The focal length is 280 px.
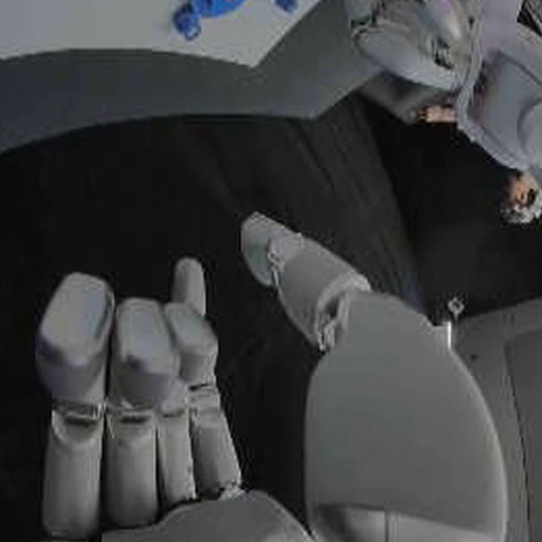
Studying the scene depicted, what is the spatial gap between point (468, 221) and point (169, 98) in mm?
3344

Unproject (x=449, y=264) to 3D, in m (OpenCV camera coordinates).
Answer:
(2.050, -0.127, 2.900)

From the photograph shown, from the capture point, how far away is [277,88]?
492mm

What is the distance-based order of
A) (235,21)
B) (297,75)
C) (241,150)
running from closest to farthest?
(235,21) < (297,75) < (241,150)

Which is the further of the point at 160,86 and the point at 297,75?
the point at 297,75

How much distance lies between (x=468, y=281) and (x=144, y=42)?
3637 millimetres

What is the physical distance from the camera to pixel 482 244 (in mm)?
2745

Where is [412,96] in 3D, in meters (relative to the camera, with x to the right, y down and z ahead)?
(0.787, -0.799, 1.391)

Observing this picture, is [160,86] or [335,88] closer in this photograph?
[160,86]

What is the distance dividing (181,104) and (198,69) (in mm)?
66

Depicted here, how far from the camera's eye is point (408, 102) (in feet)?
4.590

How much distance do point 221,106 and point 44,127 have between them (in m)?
0.283

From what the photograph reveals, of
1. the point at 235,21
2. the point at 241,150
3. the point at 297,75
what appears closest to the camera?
the point at 235,21

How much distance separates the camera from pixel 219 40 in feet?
0.902

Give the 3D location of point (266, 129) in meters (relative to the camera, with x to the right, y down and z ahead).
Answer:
(-0.011, -0.485, 1.161)

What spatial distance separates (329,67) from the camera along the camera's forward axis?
1.675ft

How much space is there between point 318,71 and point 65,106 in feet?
1.481

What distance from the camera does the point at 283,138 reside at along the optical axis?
1263 millimetres

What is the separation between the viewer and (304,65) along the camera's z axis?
452mm

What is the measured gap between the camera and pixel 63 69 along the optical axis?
17.3 cm

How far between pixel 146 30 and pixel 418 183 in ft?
10.161

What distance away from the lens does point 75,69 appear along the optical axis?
18.3cm
